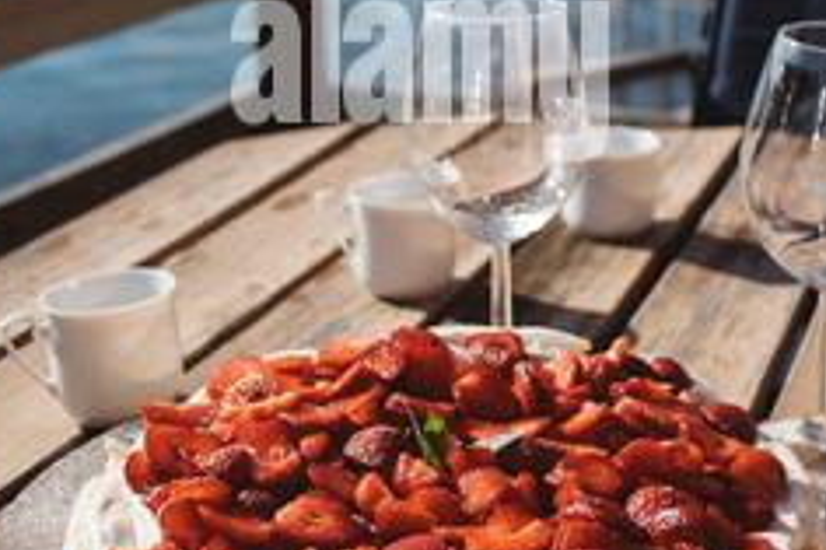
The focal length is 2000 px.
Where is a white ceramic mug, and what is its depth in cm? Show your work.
Pixel: (103, 341)
Endpoints: (8, 348), (176, 338)
Size in pixels = sqrt((176 - 8)^2 + (348 - 338)^2) = 168 px
Real size ≈ 8.5 cm
Distance from the camera = focal length * real size / size in pixels = 2000 * 8.5 / 168 = 101.2 cm
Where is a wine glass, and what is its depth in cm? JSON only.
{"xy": [495, 120], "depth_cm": 94.1}
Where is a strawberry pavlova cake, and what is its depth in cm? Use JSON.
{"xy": [463, 544], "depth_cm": 72.9}
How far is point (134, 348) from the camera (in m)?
1.015
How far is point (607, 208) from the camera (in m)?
1.304
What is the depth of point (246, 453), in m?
0.780
